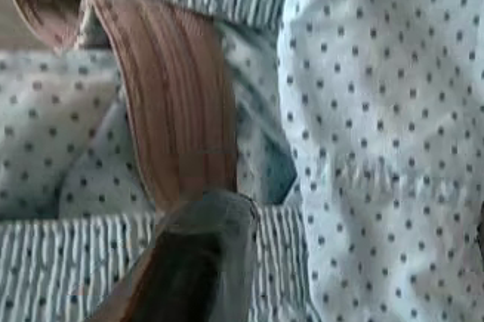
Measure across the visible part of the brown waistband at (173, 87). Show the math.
Physical span: about 3.0 cm
Edges: (127, 103), (228, 70)
Span in the image = sqrt((228 - 127)^2 + (103 - 70)^2) = 106 px
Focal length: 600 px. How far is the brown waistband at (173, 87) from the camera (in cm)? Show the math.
Distance from the camera = focal length * physical span / span in the image = 600 * 3.0 / 106 = 17.0 cm
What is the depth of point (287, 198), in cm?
17.3
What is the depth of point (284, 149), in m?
0.178
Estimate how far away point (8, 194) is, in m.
0.149
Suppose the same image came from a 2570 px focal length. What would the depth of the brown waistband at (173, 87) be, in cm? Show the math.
Distance from the camera = focal length * physical span / span in the image = 2570 * 3.0 / 106 = 72.7 cm
